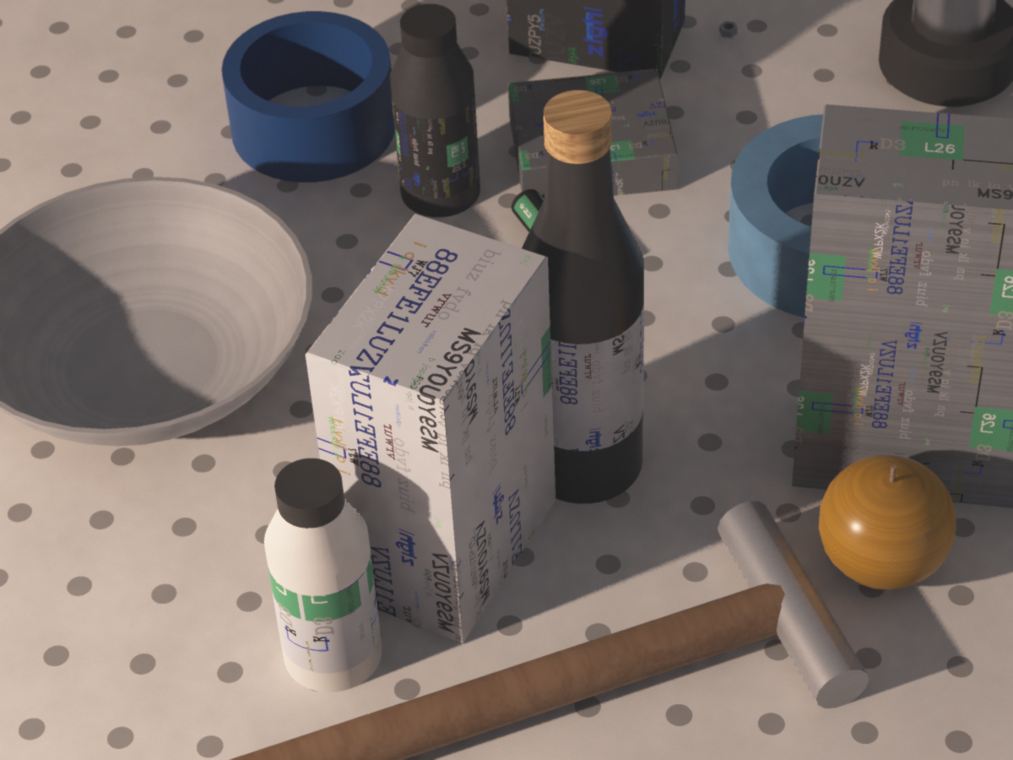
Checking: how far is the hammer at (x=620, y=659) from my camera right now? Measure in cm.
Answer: 111.3 cm.
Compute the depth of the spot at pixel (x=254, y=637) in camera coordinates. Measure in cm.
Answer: 115.8 cm.
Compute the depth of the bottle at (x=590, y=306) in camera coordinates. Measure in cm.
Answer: 110.8 cm.
